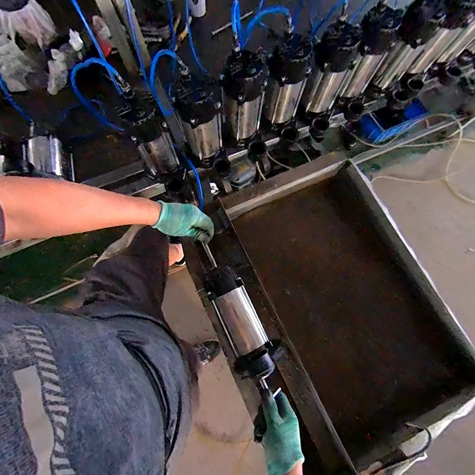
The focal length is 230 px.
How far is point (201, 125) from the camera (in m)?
0.577
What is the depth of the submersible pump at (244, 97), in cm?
63.2
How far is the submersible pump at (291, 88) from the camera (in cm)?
63.5
